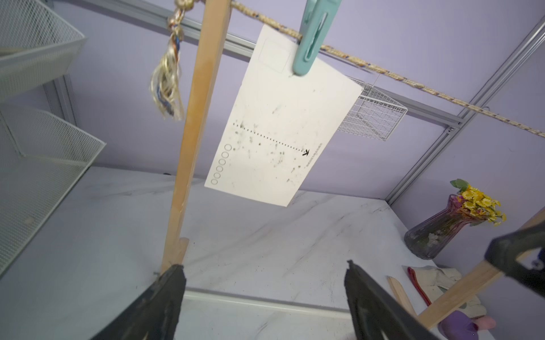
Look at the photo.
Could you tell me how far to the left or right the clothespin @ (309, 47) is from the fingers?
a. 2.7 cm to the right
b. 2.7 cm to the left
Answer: a
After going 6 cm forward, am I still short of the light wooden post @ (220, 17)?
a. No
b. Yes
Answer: b
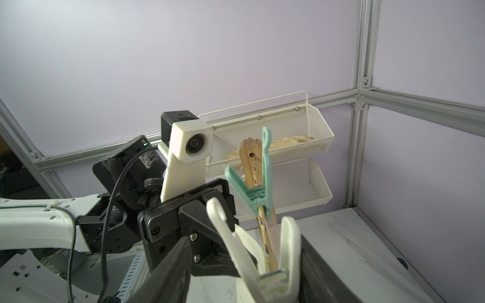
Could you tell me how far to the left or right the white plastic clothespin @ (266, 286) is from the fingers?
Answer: 1.1 cm to the right
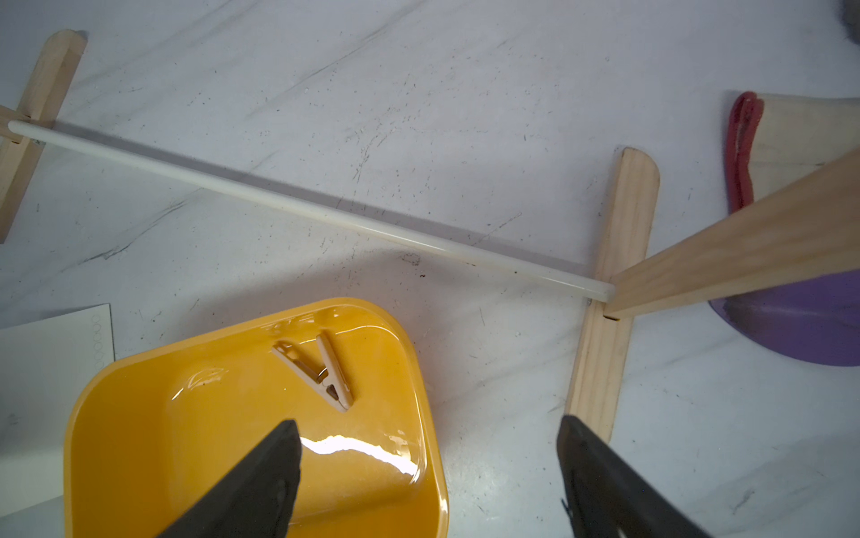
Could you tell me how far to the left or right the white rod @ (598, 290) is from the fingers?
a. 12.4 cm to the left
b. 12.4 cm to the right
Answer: b
